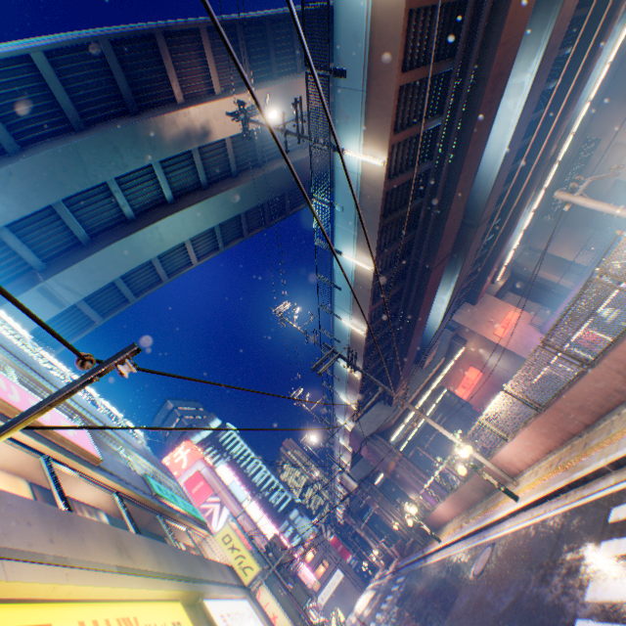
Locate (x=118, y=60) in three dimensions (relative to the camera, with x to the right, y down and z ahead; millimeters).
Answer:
(-10216, -13304, 16469)

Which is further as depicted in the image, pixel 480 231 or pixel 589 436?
pixel 480 231

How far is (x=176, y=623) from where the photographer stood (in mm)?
5969

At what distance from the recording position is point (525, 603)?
6.92 m

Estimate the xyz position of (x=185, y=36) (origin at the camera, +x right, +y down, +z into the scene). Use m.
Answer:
(-7.37, -15.96, 18.08)

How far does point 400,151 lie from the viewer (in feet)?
40.0

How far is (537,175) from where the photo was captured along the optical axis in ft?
83.9

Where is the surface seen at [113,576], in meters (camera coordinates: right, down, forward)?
(-3.15, 4.17, 4.96)

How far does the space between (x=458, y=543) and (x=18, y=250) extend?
27.4 m

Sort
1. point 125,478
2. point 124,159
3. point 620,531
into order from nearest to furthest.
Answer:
point 620,531
point 125,478
point 124,159

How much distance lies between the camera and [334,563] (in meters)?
59.3

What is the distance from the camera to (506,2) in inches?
373

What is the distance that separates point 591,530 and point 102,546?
932 centimetres

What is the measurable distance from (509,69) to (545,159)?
17393mm

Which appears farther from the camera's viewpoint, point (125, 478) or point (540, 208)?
point (540, 208)

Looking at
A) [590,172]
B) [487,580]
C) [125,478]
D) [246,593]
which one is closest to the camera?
[125,478]

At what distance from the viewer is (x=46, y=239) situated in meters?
17.8

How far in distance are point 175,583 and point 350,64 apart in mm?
15151

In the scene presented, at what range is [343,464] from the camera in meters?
39.2

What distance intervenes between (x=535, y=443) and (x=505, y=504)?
282 cm

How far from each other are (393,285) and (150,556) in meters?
16.1

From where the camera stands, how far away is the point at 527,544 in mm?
8602

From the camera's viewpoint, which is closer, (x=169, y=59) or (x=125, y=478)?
(x=125, y=478)
